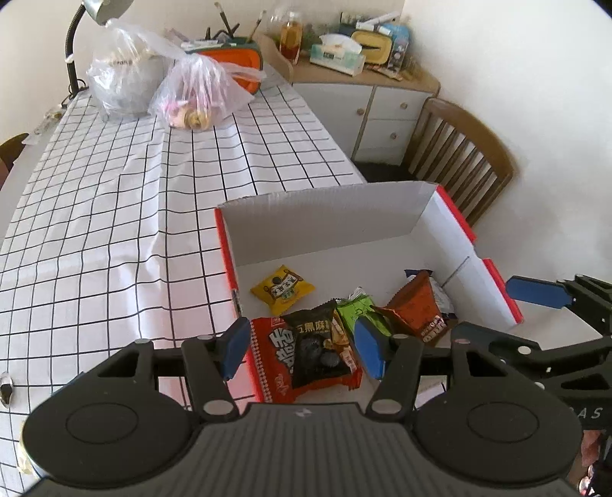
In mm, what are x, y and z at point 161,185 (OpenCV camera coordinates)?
(-223, -108, 398)

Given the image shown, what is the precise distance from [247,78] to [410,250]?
47.3 centimetres

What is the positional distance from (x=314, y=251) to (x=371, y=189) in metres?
0.114

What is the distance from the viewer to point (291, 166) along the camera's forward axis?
1.586 ft

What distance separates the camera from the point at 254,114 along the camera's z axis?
0.581m

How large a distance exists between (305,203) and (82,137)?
599mm

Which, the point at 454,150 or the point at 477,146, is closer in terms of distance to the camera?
the point at 477,146

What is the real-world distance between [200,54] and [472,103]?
867mm

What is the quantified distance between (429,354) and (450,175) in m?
1.032

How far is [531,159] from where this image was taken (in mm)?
630

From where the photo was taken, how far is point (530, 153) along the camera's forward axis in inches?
24.67

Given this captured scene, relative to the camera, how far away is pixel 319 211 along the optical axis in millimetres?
317

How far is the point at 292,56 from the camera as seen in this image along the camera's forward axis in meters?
0.725

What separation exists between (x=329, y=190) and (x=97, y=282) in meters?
0.317

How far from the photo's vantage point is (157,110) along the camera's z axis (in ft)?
1.663

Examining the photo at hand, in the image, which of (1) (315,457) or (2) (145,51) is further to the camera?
(2) (145,51)

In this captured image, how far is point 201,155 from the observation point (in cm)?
46.8

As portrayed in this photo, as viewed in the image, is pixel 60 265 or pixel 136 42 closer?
pixel 60 265

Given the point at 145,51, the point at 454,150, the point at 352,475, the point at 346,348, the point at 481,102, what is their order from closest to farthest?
the point at 352,475, the point at 346,348, the point at 145,51, the point at 481,102, the point at 454,150

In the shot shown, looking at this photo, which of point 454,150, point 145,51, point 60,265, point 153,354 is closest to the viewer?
point 153,354

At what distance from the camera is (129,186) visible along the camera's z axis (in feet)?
1.330

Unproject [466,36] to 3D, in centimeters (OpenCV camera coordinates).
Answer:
(56.6, -75.8, 65.1)

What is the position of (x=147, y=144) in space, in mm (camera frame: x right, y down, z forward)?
(-301, -212, 463)
